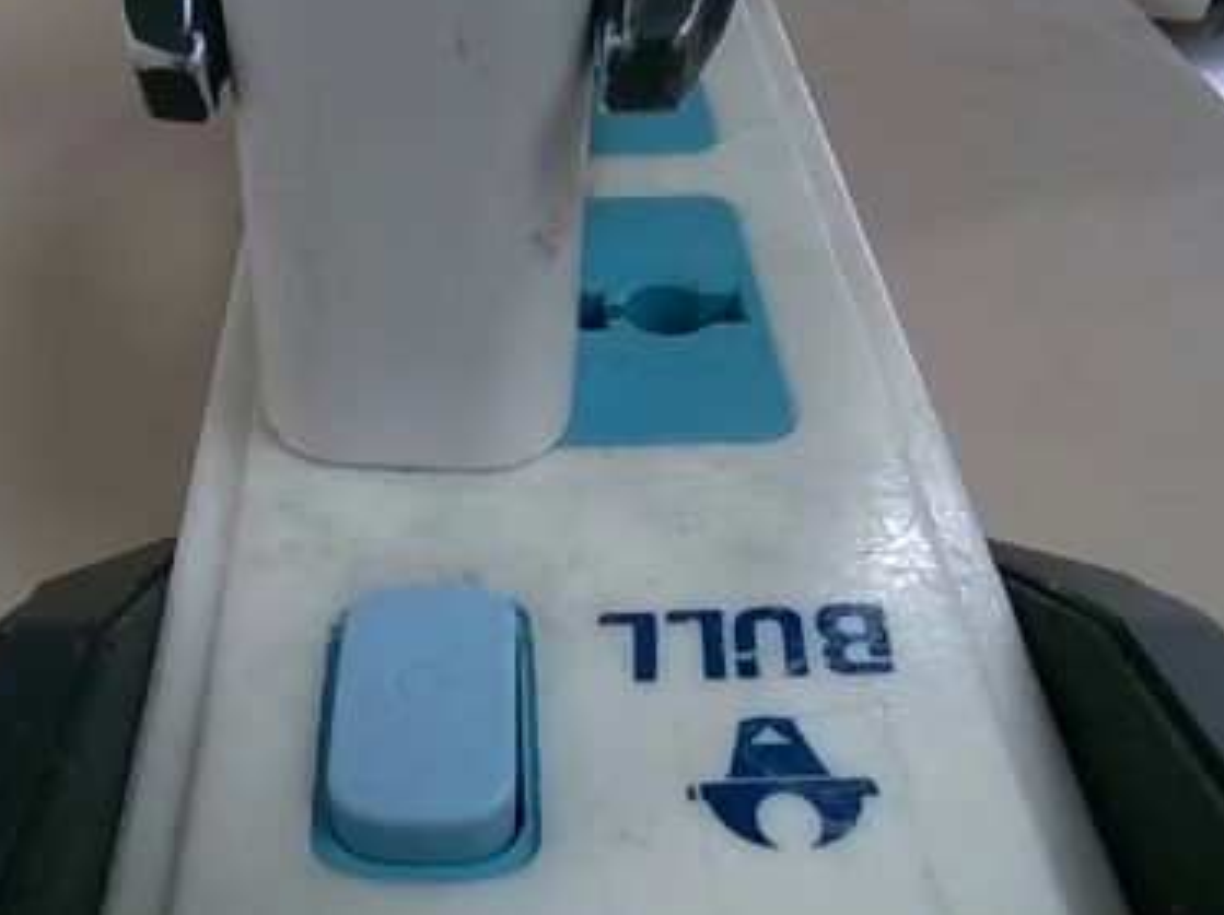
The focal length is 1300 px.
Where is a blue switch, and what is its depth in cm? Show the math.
Position in the image: (424, 739)
Edges: (325, 723), (525, 729)
Apparent size = √((525 − 325)² + (729 − 723)²) = 200 px
Real size ≈ 1.2 cm
Distance from the camera = focal length × real size / apparent size = 1300 × 1.2 / 200 = 7.8 cm
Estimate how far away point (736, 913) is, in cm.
7.0
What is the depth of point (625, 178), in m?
0.125
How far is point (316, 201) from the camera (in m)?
0.082
